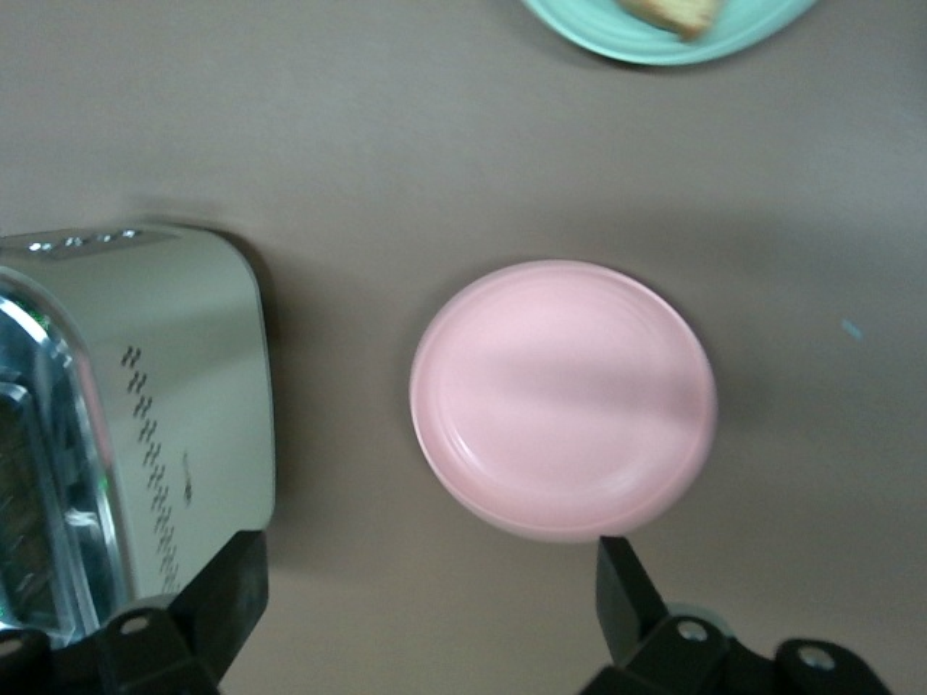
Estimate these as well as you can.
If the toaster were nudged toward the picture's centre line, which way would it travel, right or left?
right
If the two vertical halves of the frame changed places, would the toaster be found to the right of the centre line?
yes
